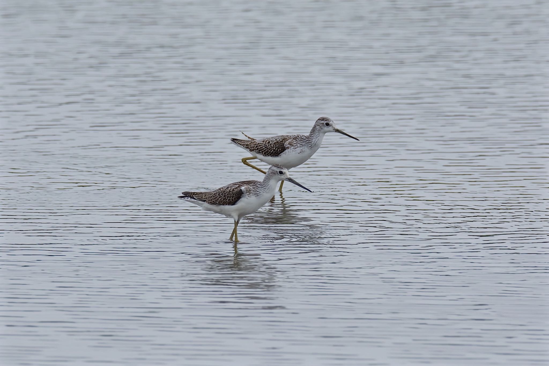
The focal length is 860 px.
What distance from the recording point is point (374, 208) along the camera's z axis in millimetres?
14992

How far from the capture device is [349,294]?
10.8 meters

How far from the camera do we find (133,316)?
399 inches

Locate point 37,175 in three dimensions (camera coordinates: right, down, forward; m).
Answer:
(-4.74, -0.15, 17.16)

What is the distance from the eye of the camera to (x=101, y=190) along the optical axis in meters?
16.2

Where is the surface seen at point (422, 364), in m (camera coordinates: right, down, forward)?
(1.53, 1.87, 8.84)

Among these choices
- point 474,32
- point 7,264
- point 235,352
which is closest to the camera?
point 235,352

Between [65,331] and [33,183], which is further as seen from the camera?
[33,183]

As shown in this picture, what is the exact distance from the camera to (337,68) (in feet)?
88.3

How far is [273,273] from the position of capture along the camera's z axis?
460 inches

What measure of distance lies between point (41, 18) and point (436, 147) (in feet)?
74.7

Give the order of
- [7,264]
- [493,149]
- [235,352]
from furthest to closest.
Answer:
1. [493,149]
2. [7,264]
3. [235,352]

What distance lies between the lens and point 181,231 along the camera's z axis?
13688 millimetres

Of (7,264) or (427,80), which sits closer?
(7,264)

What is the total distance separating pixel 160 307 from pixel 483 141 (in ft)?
36.2

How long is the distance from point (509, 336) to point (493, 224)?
4.51 metres

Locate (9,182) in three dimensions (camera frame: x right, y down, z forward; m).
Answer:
(-5.16, -0.01, 16.67)

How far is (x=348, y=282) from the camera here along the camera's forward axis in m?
11.3

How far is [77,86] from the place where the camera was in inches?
986

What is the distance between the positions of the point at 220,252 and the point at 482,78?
14842 mm

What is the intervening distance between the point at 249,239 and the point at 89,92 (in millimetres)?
12469

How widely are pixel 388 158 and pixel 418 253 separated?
611 centimetres
